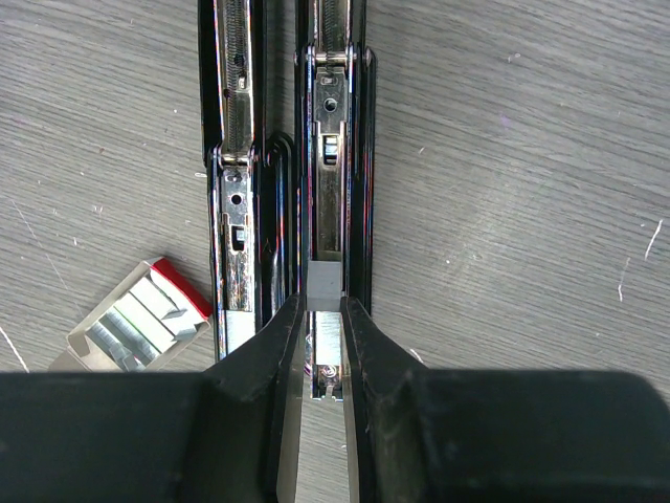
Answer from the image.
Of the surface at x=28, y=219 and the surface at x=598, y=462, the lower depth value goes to the surface at x=598, y=462.
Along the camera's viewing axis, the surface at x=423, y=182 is 0.176 meters out.
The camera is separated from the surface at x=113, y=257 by 0.204 meters.
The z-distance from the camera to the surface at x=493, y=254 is 0.183 meters.
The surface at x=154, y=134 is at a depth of 0.181 meters.
